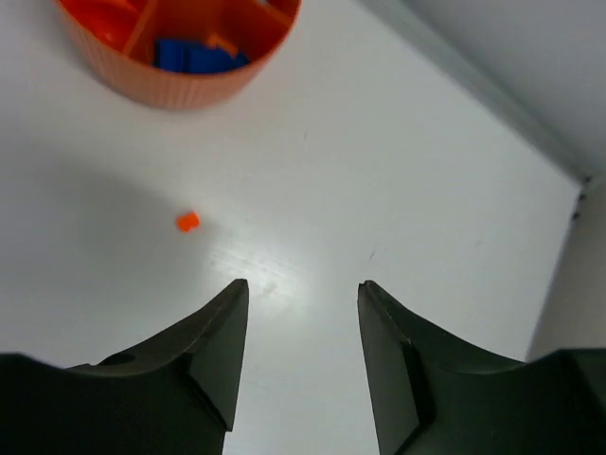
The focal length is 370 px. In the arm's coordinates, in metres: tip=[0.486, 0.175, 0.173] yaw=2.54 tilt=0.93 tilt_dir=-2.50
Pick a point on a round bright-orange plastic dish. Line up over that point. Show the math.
Round bright-orange plastic dish: at (253, 27)
Going straight down, the gripper lands at: (219, 258)
Offset right in the picture ≈ 0.010 m
Offset up in the picture ≈ 0.161 m
Picture right, in the arm's axes = (cos(yaw), sin(yaw)) = (cos(2.54), sin(2.54)) = (-0.824, 0.566)
Picture up, in the arm's axes = (-sin(yaw), cos(yaw)) = (-0.566, -0.824)
Move = offset right × picture right + offset up × picture up = 0.010 × (-0.824, 0.566) + 0.161 × (-0.566, -0.824) = (-0.099, -0.127) m
New position = tip + move = (0.486, 0.175) + (-0.099, -0.127) = (0.387, 0.048) m
Length of the move = √((-0.099)² + (-0.127)²) = 0.161 m
Lined up before the move (within 0.02 m)? 0.161 ≥ 0.02, so no
